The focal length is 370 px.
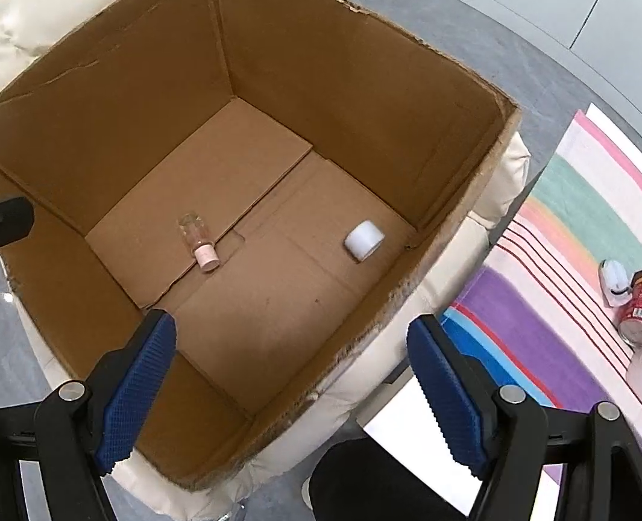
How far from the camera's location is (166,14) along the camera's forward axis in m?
0.274

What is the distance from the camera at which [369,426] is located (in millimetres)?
320

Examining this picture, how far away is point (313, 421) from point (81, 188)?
0.348 metres

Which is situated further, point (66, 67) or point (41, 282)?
point (66, 67)

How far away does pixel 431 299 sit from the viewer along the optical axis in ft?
1.340

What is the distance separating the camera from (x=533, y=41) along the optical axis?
107.7cm

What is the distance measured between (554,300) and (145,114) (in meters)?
0.499

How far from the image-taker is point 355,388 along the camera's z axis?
0.384 meters

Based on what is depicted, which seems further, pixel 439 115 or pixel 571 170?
pixel 571 170

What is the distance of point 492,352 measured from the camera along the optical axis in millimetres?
336

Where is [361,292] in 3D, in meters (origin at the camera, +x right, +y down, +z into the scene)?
(0.044, 0.035, 0.403)

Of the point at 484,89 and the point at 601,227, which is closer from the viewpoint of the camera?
the point at 484,89

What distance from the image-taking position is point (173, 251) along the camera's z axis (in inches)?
15.96

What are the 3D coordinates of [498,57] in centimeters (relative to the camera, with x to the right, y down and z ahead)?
(66.4, -70.8, 108.6)

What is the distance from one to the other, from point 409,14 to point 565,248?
118.3 cm

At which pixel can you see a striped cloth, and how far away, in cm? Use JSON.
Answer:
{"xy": [588, 214], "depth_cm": 38.2}

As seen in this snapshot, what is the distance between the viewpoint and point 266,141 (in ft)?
1.438

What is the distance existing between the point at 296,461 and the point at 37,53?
540mm

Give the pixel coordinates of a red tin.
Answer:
[639, 313]
